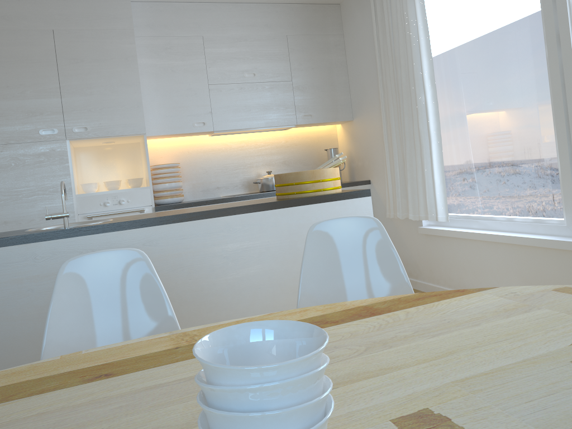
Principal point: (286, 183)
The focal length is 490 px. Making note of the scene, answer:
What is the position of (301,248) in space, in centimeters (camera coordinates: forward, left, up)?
(252, -8, -33)

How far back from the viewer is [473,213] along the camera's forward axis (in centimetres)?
355

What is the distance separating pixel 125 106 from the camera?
13.0 ft

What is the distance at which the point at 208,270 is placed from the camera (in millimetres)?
2354

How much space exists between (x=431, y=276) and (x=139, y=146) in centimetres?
280

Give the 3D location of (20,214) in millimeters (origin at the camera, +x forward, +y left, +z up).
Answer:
(3692, 1979, -231)

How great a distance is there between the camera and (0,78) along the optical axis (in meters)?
3.67

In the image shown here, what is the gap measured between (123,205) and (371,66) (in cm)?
246

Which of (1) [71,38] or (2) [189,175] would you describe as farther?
(2) [189,175]

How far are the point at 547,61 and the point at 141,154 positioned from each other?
11.0 feet

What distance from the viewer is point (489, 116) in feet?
10.9

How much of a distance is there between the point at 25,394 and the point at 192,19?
395 cm

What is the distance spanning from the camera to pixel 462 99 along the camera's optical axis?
3536 millimetres

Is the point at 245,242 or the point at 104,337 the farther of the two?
the point at 245,242

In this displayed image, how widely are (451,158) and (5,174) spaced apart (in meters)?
3.33

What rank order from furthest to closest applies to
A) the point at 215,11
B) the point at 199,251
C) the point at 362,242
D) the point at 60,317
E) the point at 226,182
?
the point at 226,182
the point at 215,11
the point at 199,251
the point at 362,242
the point at 60,317

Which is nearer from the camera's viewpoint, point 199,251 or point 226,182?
point 199,251

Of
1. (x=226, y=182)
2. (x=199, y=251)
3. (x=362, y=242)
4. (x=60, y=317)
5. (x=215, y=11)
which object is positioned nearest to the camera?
(x=60, y=317)

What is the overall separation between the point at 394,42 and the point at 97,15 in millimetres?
2360

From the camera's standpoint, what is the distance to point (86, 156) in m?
4.40

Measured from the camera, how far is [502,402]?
67 cm

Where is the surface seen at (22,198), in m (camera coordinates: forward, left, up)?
(3.70, 1.97, -0.11)

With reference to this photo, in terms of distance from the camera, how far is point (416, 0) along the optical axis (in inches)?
144
